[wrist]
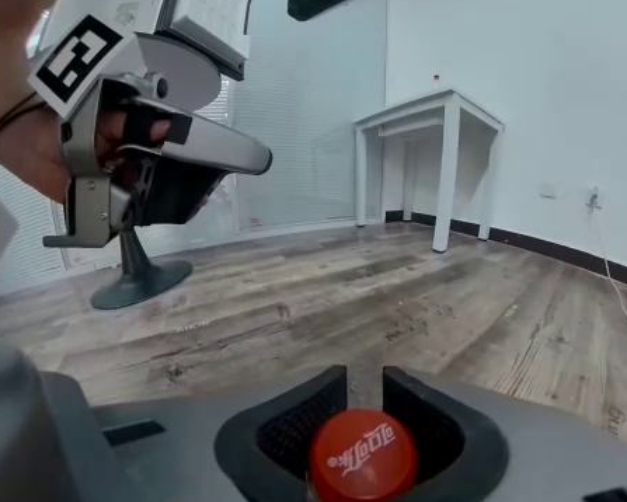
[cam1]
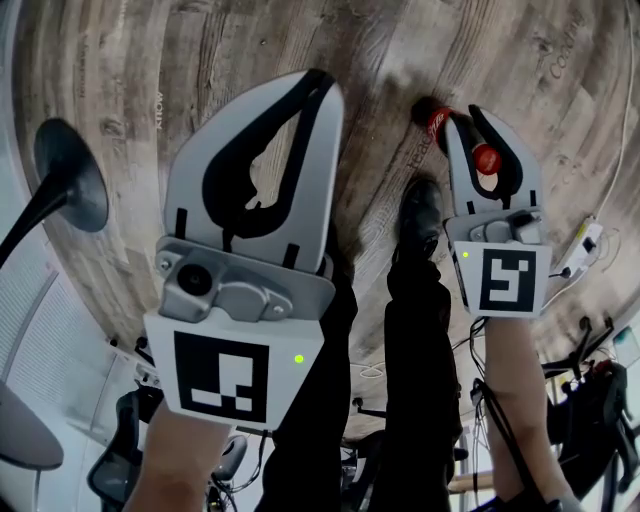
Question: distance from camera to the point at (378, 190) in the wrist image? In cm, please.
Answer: approximately 159.3cm

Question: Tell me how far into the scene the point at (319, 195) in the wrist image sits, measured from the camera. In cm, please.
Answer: approximately 144.1cm

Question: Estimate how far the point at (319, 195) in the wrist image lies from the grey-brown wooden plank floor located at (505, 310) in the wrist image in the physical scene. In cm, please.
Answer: approximately 126.1cm

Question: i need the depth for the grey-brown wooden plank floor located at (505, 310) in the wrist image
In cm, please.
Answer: approximately 40.9cm

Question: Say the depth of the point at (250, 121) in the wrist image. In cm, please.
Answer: approximately 115.4cm

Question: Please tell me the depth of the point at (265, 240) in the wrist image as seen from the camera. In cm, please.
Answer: approximately 124.5cm

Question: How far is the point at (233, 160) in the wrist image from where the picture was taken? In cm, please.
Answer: approximately 14.5cm

